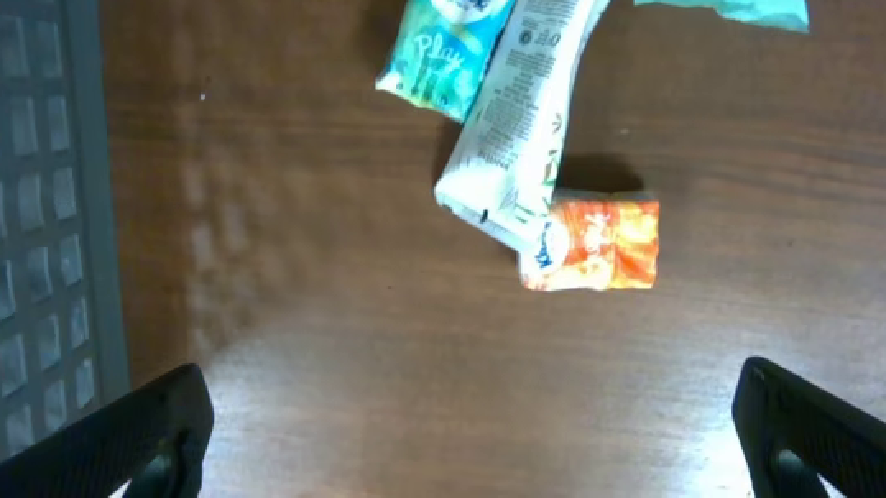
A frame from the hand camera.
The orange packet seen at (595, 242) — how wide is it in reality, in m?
Looks like 0.060m.
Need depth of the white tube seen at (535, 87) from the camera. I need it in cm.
The depth is 25.7cm.
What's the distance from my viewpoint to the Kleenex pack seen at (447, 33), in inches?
Roughly 10.5in from the viewpoint.
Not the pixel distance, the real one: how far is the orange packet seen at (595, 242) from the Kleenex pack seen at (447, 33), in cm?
About 13.4cm.
